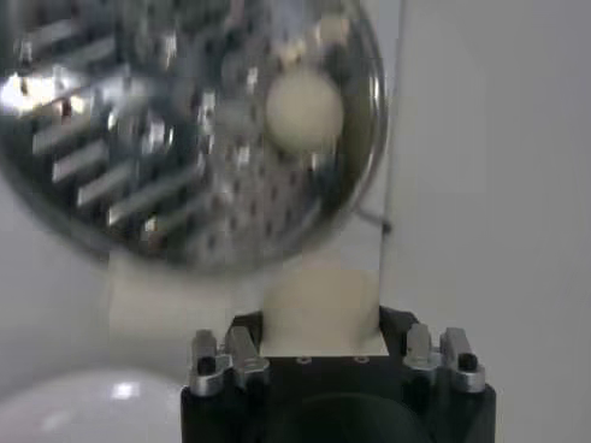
Prompt: What distance separates pixel (498, 23) from the camera?
Response: 25 in

Prompt: Pixel (498, 23) is how far from pixel (223, 241)?
Response: 23 in

Prompt: From the camera, how far is pixel (223, 241)?
Response: 13 in

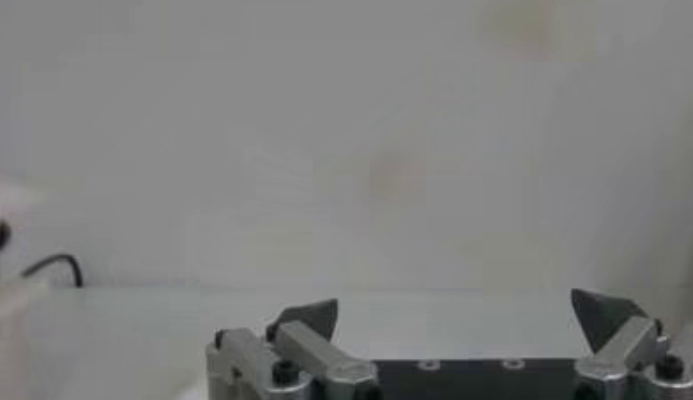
Prompt: What distance separates pixel (540, 114) from the camera?
Response: 25 in

Prompt: Pixel (418, 292) is how far from pixel (525, 169)?
Response: 8 in

Prompt: From the camera, how far is pixel (555, 255)?
Response: 27 in

